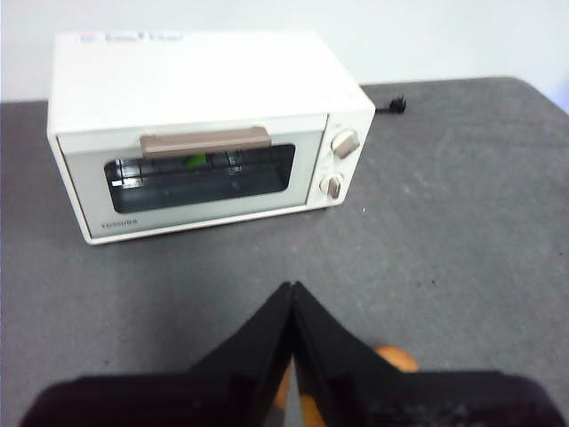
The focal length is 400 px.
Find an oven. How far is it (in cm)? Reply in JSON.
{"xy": [204, 88], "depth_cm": 46.6}
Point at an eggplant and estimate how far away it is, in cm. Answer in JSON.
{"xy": [196, 162], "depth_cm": 49.0}
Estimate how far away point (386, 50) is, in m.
0.91
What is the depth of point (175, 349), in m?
0.47
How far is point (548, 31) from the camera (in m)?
1.02
